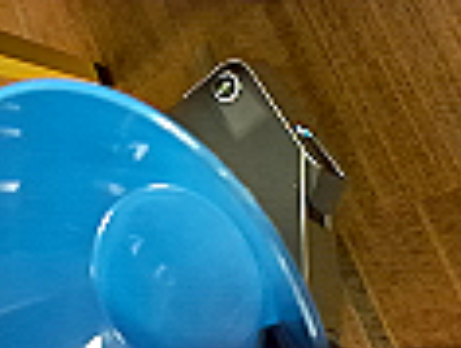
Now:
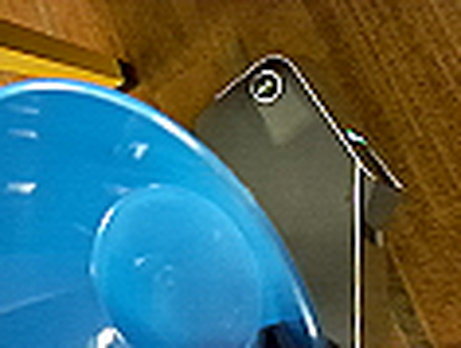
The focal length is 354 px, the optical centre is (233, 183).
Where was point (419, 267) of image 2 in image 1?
[369, 252]
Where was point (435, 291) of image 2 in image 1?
[383, 272]
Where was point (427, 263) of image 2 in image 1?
[376, 248]
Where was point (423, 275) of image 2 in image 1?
[373, 259]
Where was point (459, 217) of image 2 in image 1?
[401, 204]
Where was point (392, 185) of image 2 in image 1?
[337, 174]
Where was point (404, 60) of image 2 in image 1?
[353, 65]
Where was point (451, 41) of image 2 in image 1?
[392, 47]
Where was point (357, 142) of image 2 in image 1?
[307, 138]
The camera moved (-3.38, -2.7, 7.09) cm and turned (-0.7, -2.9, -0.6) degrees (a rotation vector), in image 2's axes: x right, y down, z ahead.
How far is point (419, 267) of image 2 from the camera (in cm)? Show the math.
In image 1: (369, 252)
Lens distortion: small
Without the rotation = (369, 252) rotated by (0.7, 2.9, 0.6) degrees = (389, 250)
Shift in x = 389 − 419 = -30 px
Pixels from centre = 389 − 233 = 156 px
Depth = (focal length × move right − pixels from centre × move ahead) / shift = (354 × (-3.38) − 156 × 7.09) / (-30) = (-1196.52 − 1106.04) / (-30) = -2302.56 / (-30) = 76.8 cm
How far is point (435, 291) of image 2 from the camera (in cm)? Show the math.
In image 1: (383, 272)
Lens distortion: small
Without the rotation = (383, 272) rotated by (0.7, 2.9, 0.6) degrees = (403, 271)
Shift in x = 403 − 435 = -32 px
Pixels from centre = 403 − 233 = 170 px
Depth = (focal length × move right − pixels from centre × move ahead) / shift = (354 × (-3.38) − 170 × 7.09) / (-32) = (-1196.52 − 1205.3) / (-32) = -2401.82 / (-32) = 75.1 cm
